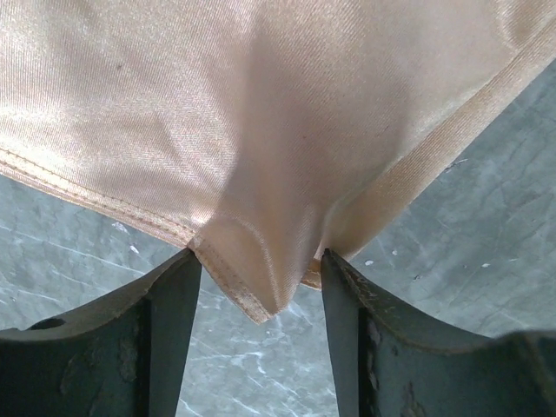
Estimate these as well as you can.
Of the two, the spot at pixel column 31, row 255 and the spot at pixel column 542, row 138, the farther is the spot at pixel column 31, row 255.
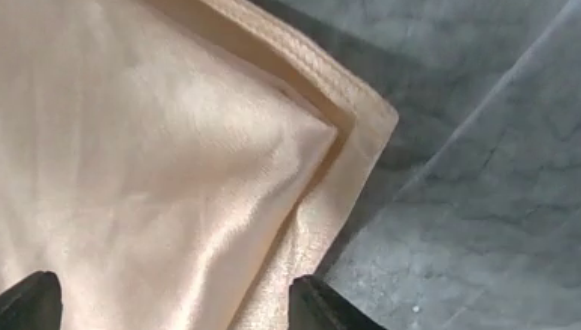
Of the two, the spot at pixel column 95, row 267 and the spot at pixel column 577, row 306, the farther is the spot at pixel column 95, row 267.
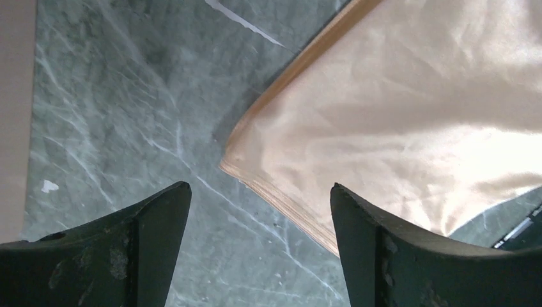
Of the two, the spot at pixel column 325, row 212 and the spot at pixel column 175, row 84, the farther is the spot at pixel column 325, row 212.
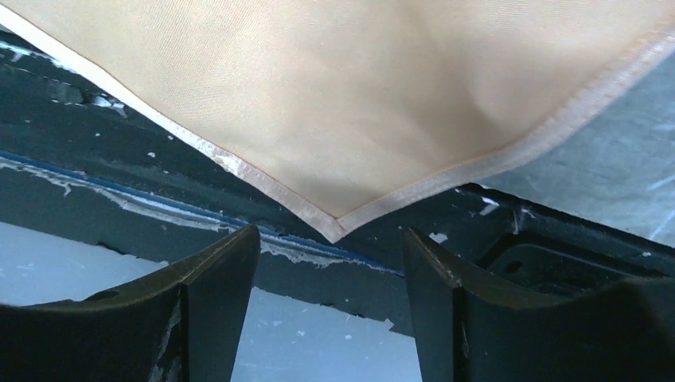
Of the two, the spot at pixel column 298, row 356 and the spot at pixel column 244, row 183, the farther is the spot at pixel column 298, row 356.
